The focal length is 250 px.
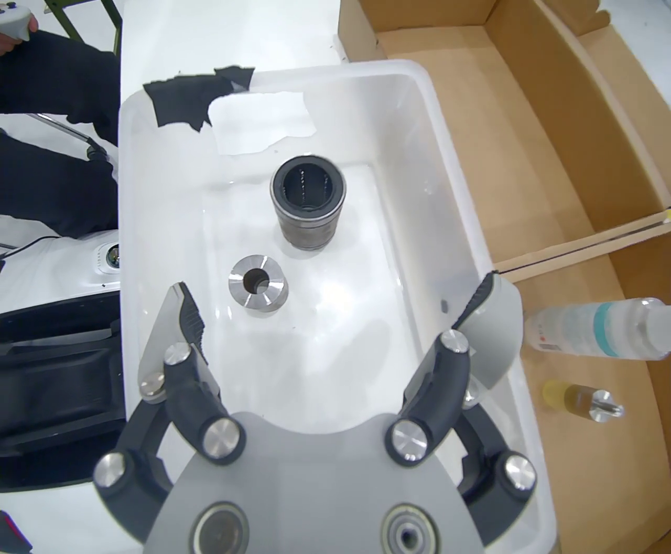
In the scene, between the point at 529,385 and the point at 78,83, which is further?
the point at 78,83

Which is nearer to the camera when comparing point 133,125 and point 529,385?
point 133,125

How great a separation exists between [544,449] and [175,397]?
294 mm

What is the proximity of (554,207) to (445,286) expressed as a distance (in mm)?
195

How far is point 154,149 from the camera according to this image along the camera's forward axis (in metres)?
0.167

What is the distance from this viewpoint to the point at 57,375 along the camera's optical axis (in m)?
0.444

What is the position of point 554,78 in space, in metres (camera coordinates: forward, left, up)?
(0.244, -0.247, 0.199)

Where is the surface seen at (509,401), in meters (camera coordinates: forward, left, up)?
(0.122, -0.094, -0.071)

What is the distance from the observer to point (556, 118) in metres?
0.254

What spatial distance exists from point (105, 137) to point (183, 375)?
0.680m

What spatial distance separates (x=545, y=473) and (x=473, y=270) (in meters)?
0.108

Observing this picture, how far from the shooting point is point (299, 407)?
20.1 centimetres

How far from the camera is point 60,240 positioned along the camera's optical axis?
45.9 cm

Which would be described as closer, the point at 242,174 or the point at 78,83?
the point at 242,174

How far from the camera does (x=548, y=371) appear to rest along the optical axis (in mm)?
212

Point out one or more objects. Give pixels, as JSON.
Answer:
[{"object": "silver ring", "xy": [258, 283]}]

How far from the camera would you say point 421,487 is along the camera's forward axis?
4.9 cm

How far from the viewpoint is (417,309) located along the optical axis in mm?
216
